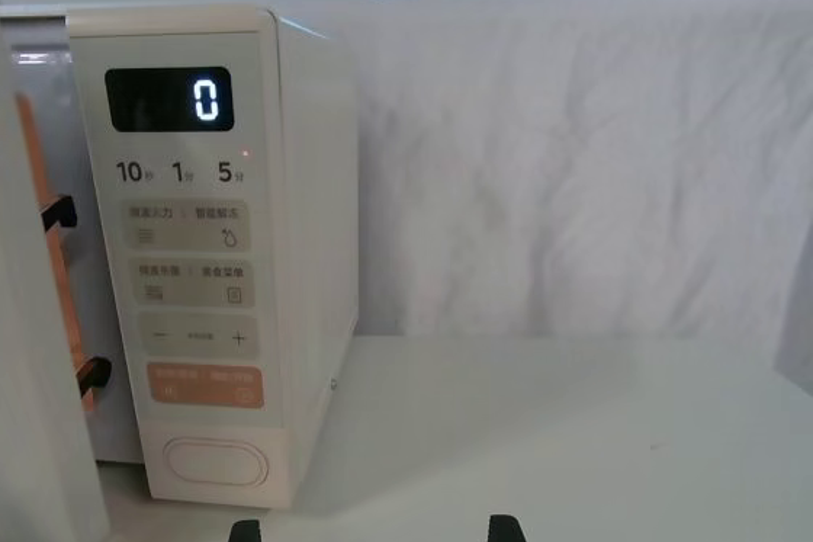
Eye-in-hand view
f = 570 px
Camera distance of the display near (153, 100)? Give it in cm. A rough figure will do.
23 centimetres from the camera.
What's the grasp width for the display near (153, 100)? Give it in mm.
Maybe 23 millimetres.
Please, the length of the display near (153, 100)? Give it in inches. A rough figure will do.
2 inches.
